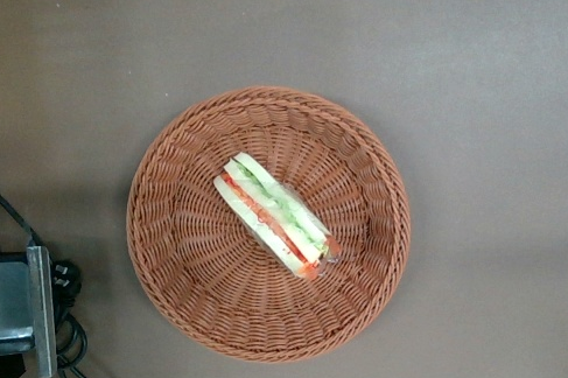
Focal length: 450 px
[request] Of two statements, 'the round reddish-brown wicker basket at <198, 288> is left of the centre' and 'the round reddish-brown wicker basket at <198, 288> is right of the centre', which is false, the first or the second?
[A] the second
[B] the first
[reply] [A] the second
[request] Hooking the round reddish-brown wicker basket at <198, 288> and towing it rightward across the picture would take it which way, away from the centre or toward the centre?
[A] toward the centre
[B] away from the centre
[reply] [A] toward the centre
